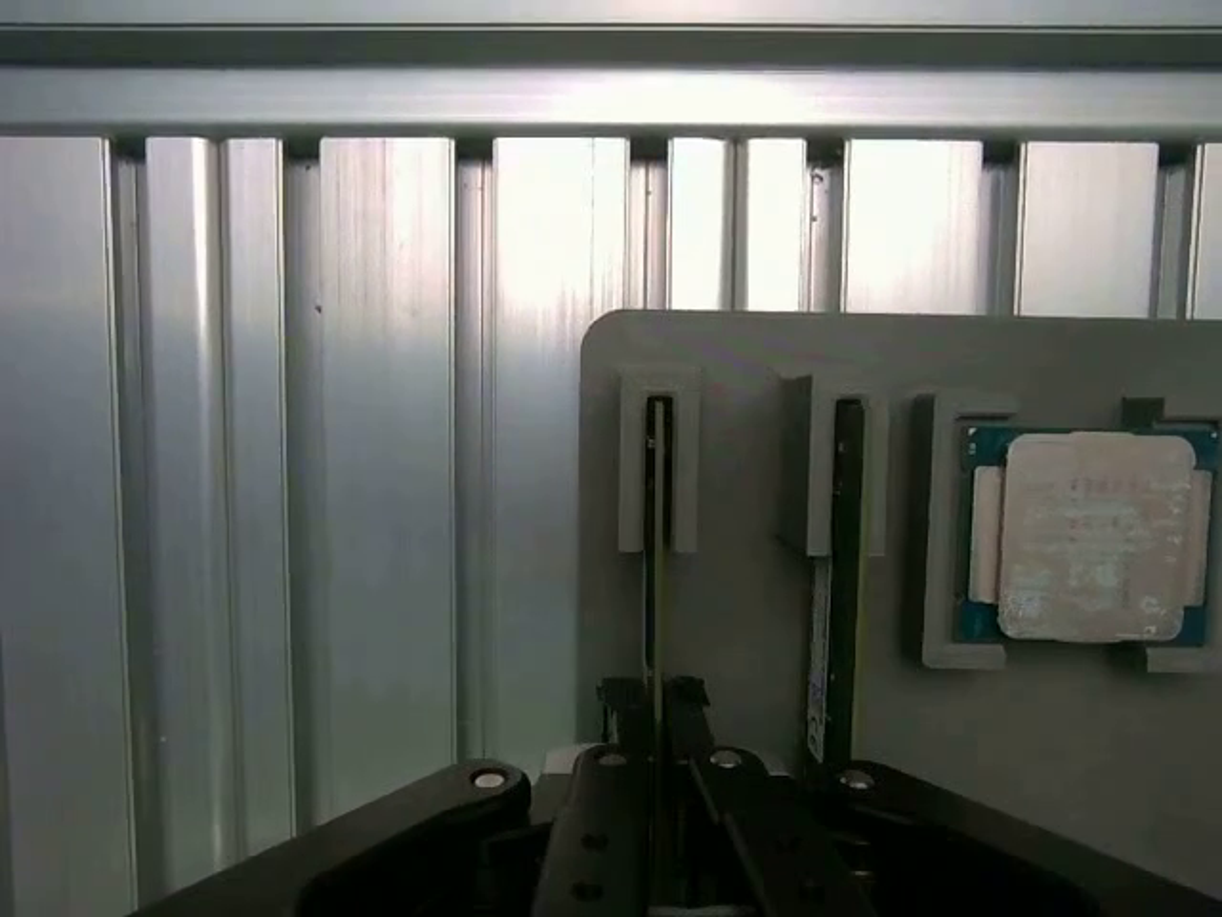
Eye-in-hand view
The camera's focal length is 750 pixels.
Input: Across, is the square silver processor chip bigger than 20 millimeters? Reply YES or NO.
Output: YES
